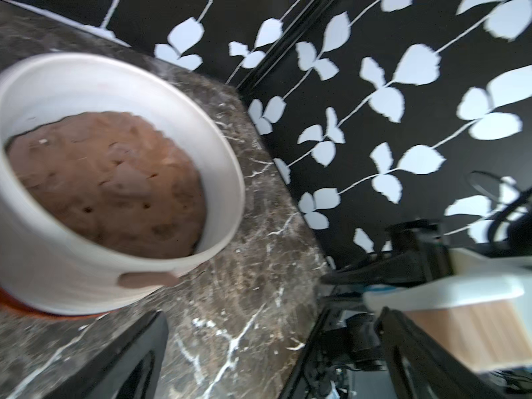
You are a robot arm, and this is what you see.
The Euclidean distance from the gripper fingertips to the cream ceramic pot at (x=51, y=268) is 14.9 centimetres.
